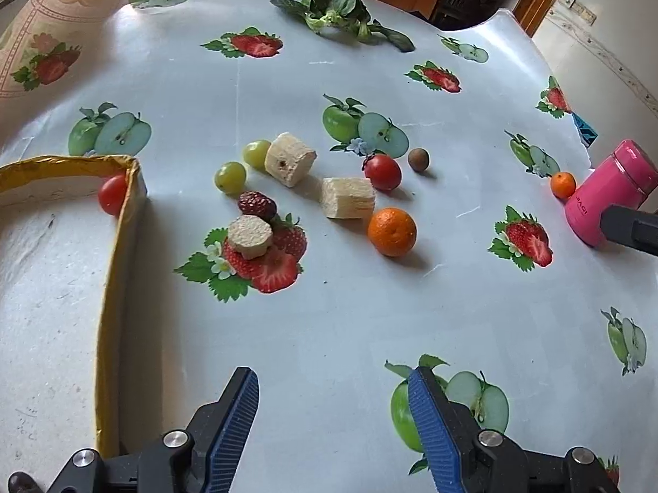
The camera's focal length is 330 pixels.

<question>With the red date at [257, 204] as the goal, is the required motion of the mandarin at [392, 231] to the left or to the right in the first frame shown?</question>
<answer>left</answer>
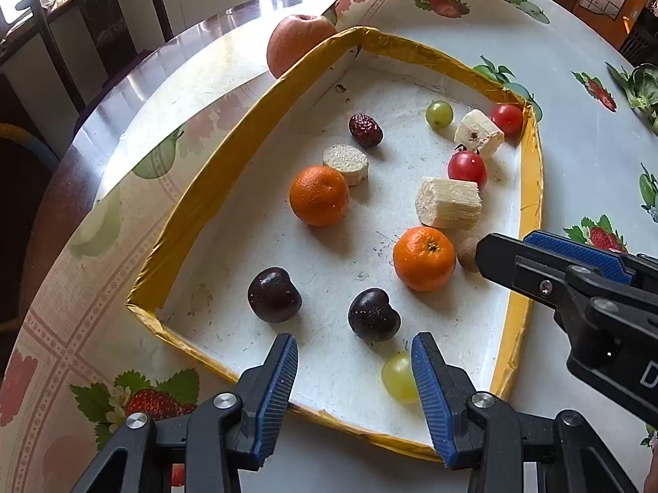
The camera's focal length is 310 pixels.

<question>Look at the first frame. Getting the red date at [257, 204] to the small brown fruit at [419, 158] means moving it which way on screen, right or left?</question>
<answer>right</answer>
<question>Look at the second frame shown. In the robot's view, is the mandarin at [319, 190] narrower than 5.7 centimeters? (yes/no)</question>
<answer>yes</answer>
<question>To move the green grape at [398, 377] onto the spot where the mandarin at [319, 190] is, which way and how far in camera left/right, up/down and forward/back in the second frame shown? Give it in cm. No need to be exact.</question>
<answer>left by 4 centimeters; up by 10 centimeters; forward by 2 centimeters</answer>
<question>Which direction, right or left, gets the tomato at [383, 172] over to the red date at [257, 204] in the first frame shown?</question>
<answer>left</answer>
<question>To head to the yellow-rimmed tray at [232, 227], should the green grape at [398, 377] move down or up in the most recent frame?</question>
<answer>up</answer>
